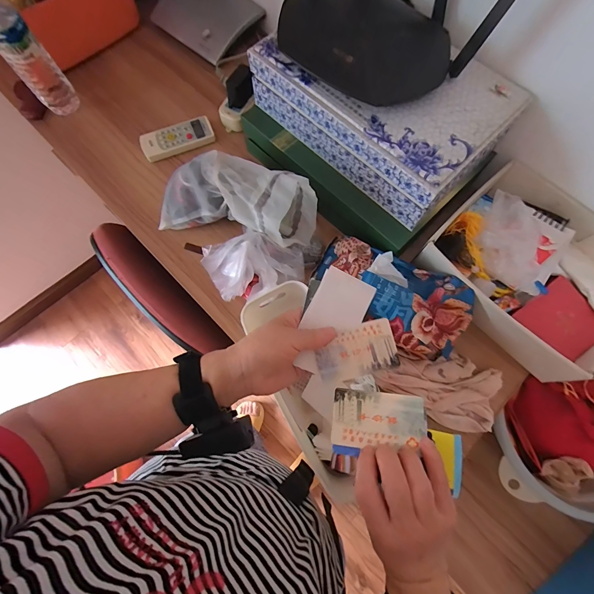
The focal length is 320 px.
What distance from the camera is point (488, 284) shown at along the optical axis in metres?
0.444

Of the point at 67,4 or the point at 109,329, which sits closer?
the point at 67,4

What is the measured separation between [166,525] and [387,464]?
0.580 ft

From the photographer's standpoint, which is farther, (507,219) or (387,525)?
(507,219)

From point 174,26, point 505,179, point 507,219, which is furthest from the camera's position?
point 174,26

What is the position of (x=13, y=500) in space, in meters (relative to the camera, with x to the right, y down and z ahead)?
(-0.192, 0.138, 0.216)

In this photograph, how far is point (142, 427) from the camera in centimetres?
28.5

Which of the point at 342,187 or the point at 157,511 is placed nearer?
the point at 157,511

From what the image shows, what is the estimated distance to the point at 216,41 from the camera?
0.662 meters

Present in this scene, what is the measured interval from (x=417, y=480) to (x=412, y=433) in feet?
0.170

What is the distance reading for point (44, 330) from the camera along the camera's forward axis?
129.7 cm

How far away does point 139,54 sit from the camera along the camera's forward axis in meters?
0.695

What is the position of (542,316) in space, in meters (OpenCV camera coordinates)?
(0.344, 0.027, 0.446)

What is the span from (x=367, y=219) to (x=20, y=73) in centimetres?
66.2

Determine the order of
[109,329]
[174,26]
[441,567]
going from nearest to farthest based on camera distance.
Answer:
[441,567], [174,26], [109,329]

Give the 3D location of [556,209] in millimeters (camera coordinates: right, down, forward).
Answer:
(400, -135, 492)

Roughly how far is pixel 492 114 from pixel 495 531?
0.710m

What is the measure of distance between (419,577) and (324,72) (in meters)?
0.569

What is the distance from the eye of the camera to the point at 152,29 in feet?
2.368

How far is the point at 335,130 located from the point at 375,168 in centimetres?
7.6

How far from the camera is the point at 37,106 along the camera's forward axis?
2.094 feet

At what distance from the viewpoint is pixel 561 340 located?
0.444 meters

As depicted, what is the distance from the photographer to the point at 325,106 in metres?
0.426
